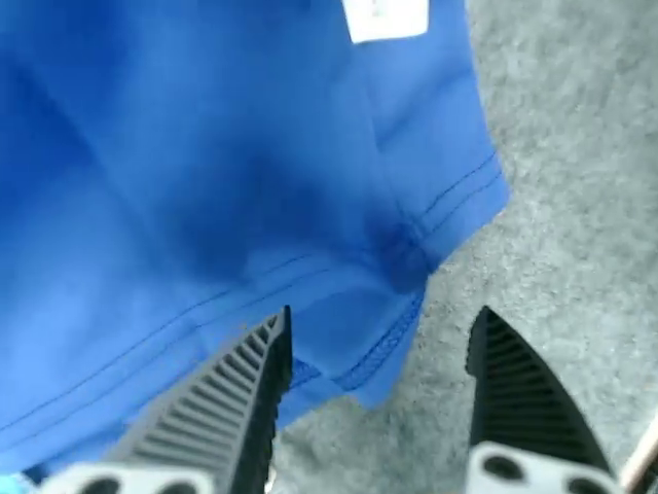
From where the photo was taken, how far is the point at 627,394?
0.163 m

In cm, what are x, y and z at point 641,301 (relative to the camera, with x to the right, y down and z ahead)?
(10.7, 1.8, 15.9)

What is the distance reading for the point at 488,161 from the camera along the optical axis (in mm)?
160

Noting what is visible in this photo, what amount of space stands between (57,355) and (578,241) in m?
0.183

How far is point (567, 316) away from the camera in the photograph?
0.534 feet

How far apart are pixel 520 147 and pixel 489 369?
8.9 cm

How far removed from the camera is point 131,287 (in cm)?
16.3

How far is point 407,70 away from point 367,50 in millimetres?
16

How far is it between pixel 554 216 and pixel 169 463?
14.1 cm

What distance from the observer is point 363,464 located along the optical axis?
0.180m

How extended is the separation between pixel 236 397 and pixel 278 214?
0.273 feet

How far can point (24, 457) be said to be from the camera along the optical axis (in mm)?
162

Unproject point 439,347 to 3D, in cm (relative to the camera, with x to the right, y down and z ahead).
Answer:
(4.1, 3.6, 17.0)

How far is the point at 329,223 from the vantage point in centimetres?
16.2

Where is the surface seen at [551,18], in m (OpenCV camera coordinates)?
(0.074, -0.076, 0.153)

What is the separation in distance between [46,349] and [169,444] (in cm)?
10.3

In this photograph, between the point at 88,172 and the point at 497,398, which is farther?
the point at 88,172

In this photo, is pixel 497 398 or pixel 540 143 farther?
pixel 540 143

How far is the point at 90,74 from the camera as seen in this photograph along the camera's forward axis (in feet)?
0.521

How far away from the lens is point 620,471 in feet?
0.546
